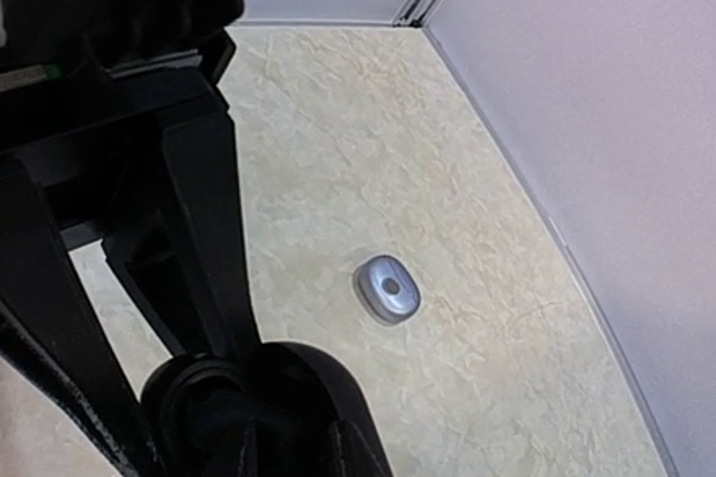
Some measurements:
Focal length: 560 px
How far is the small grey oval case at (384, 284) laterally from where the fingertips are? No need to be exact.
Right by 3in.
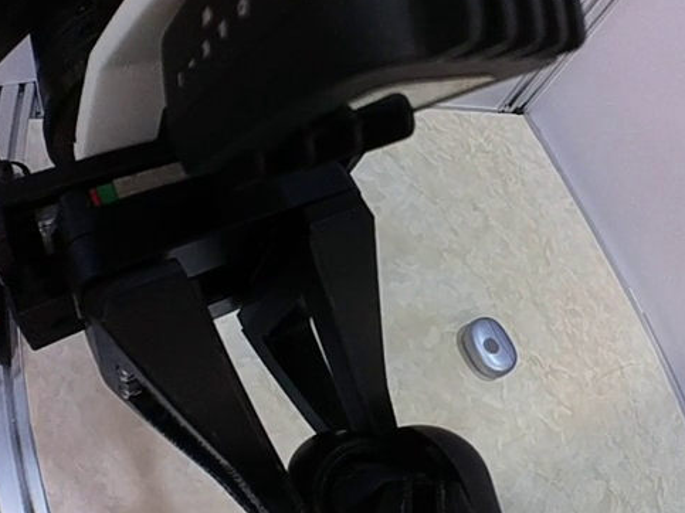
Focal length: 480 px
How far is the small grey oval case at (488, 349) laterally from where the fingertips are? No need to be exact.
Right by 3in.
